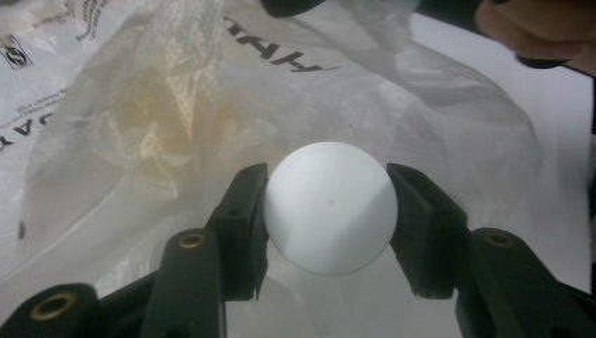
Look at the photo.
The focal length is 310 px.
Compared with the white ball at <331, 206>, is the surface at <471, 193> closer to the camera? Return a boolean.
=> False
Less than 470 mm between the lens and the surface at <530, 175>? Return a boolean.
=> True
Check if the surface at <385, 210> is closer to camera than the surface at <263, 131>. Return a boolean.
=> True
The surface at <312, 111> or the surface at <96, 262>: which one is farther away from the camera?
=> The surface at <312, 111>
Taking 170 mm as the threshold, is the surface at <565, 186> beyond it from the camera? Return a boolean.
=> True
